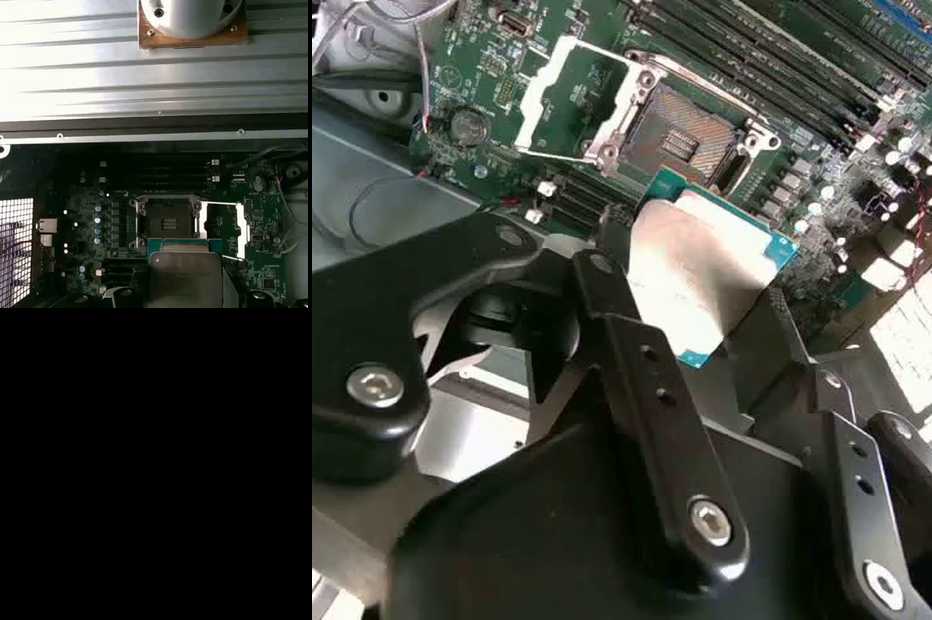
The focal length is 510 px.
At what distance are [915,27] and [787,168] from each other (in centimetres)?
9.4

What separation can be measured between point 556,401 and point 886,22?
0.275 m

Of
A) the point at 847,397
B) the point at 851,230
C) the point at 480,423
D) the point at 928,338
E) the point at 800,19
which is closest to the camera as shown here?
the point at 847,397

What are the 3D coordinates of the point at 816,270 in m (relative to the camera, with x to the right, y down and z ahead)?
(0.134, -0.027, 0.346)

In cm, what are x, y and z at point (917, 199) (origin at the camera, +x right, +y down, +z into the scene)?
(18.0, -6.7, 30.1)

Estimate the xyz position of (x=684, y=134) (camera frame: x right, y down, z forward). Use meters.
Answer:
(0.037, -0.102, 0.296)

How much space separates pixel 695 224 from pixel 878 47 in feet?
0.645

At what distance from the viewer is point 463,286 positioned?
90 mm

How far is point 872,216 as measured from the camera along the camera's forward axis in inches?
12.48

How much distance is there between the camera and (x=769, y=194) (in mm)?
315

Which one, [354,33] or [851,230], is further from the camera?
[851,230]

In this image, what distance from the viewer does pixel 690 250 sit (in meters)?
0.150

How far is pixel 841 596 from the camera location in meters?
0.065

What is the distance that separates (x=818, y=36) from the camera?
10.35 inches

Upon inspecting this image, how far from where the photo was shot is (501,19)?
0.258m

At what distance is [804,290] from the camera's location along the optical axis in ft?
1.167

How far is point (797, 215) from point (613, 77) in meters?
0.141

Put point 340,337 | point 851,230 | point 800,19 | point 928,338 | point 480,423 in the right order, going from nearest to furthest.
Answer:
point 340,337 < point 800,19 < point 928,338 < point 851,230 < point 480,423

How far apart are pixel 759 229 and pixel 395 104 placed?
10.24 inches

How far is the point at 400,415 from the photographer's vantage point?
6.3cm

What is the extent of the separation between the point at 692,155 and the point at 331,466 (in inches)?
10.87

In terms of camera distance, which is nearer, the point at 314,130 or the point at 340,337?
the point at 340,337
